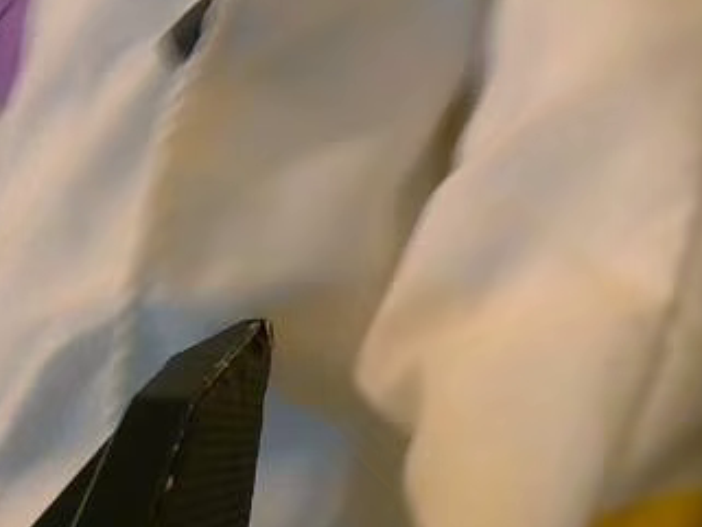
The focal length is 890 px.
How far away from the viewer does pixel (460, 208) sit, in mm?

around 102 mm

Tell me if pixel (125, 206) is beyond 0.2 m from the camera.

no

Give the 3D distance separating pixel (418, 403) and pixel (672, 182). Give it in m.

around 0.037 m

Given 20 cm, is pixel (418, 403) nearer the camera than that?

yes

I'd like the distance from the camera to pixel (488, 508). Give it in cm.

around 8.5 cm

